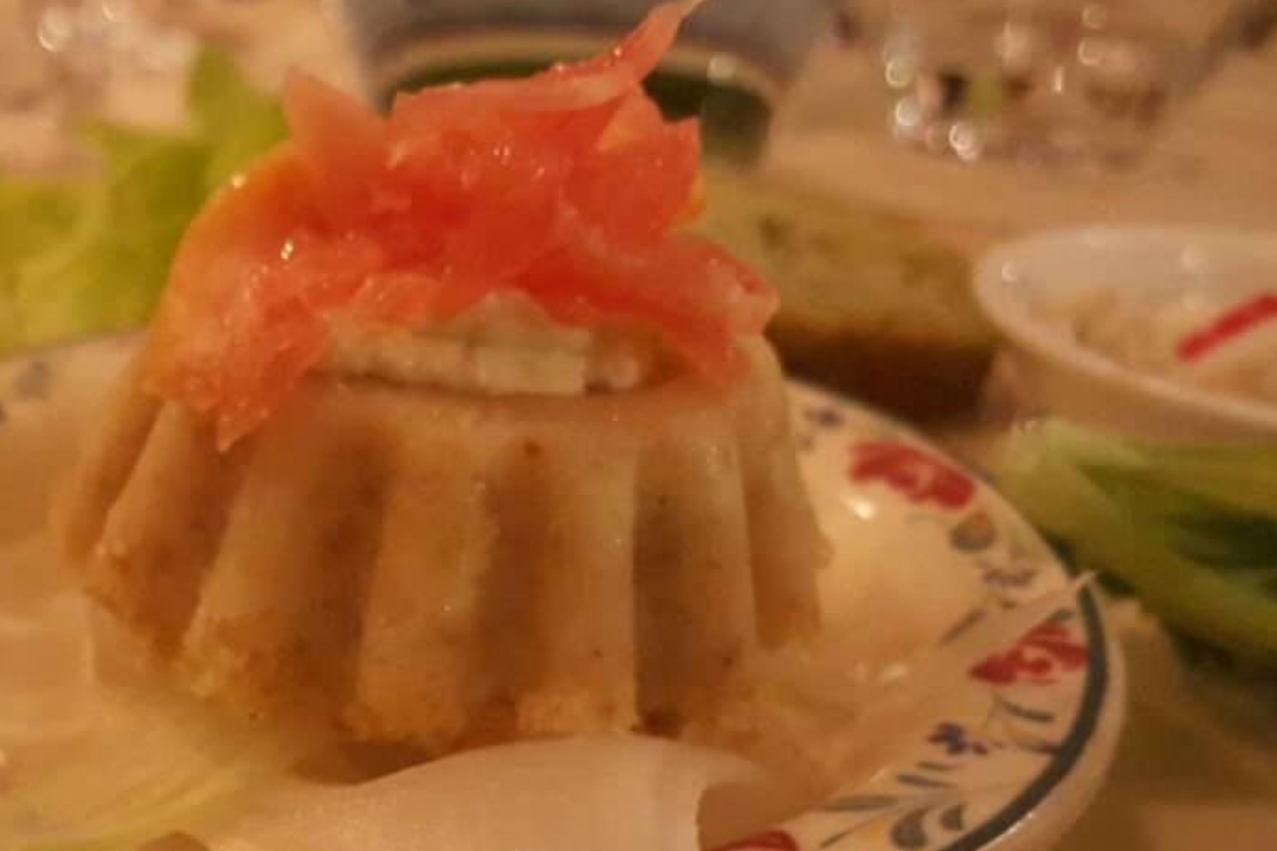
Question: Compare the depth of the fluted mold dessert at <460, 425> and the salad greens at <21, 248>; which is closer to the camera? Use a full sentence.
Answer: Depth-wise, of the fluted mold dessert at <460, 425> and the salad greens at <21, 248>, the nearer is the fluted mold dessert.

Question: Distance of the loaf of bread in background at <859, 294> relative to the fluted mold dessert at <460, 425>? Use a full sentence.
Answer: A string stretched from the fluted mold dessert at <460, 425> to the loaf of bread in background at <859, 294> would measure 130 mm.

Question: Need depth of the point at <453, 512> from the camera. Use a full sentence.
Answer: The distance from the camera to the point at <453, 512> comes out to 287 mm.

Question: Quick one: how much further out is the loaf of bread in background at <859, 294> than the smoked salmon slice at <456, 229>? Use a full sentence.
Answer: From the camera, the loaf of bread in background at <859, 294> is more distant than the smoked salmon slice at <456, 229> by 105 mm.

Question: Guess how far the point at <227, 493> is from the lens. Use a full sentence.
Answer: The point at <227, 493> is at a depth of 300 mm.

Question: Estimate the distance from the camera to the point at <316, 133>. Use a full sentence.
Answer: Measured from the camera, the point at <316, 133> is 296 mm away.

